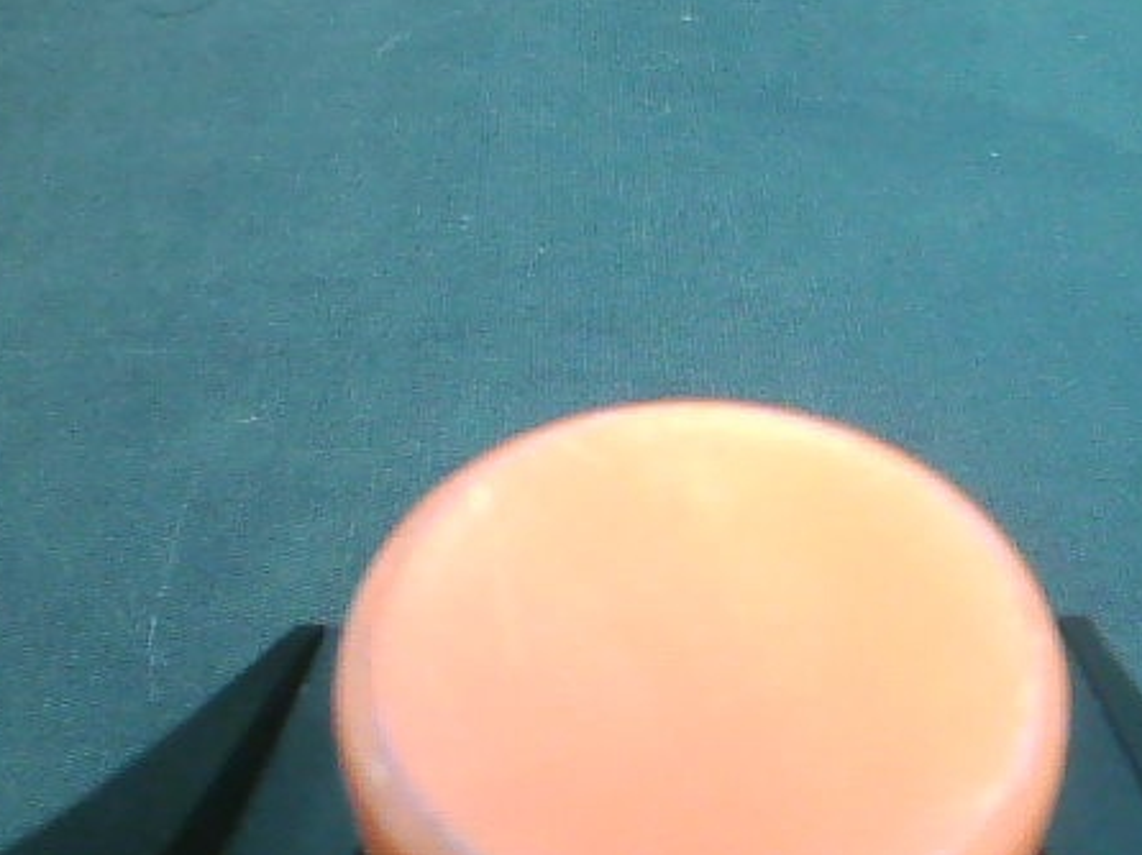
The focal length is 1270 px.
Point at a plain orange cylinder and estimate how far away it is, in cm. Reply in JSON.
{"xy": [702, 687], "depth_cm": 7.6}
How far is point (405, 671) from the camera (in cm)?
7.7
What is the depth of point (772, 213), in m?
0.534
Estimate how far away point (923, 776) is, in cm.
7.2
